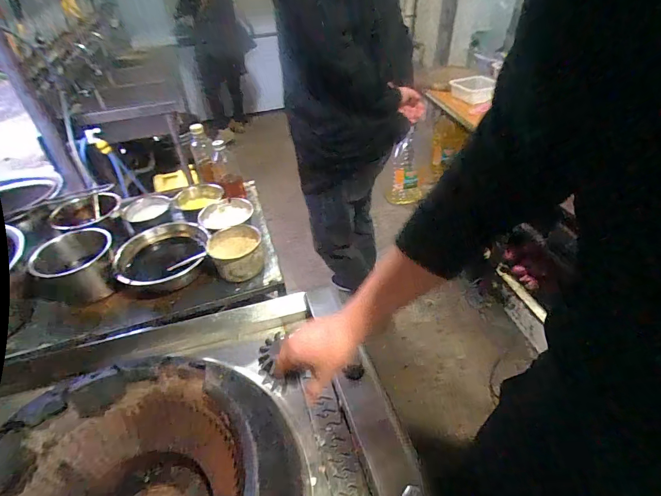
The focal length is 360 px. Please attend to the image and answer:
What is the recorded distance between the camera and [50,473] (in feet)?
1.779

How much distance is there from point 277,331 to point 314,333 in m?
0.315

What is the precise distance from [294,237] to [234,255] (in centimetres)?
135.7

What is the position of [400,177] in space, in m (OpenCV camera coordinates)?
(0.420, -0.426, 2.147)

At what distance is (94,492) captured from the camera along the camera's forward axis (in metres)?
0.576

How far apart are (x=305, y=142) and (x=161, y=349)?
0.669m

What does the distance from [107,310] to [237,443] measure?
0.413 metres

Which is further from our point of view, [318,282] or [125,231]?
[318,282]

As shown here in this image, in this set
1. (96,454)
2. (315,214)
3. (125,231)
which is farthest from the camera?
(315,214)

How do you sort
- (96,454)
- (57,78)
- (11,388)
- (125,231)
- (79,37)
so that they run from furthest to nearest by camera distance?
(79,37) > (57,78) > (125,231) > (11,388) > (96,454)

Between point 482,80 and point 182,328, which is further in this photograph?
point 482,80

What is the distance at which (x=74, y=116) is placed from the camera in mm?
1534

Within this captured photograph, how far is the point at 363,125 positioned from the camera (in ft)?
3.460

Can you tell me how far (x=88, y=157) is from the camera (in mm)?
1615

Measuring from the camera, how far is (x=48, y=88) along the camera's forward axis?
1.501 meters

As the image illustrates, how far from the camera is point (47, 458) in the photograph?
53.7 cm

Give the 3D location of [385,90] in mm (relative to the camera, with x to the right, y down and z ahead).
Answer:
(155, -444, 1004)

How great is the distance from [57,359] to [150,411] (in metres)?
0.231

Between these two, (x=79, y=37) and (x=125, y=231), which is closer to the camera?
(x=125, y=231)

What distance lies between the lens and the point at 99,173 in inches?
66.53

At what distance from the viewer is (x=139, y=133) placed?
1778 millimetres

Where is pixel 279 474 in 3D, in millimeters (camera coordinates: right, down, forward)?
(-82, 362, 570)

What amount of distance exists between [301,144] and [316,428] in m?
0.759
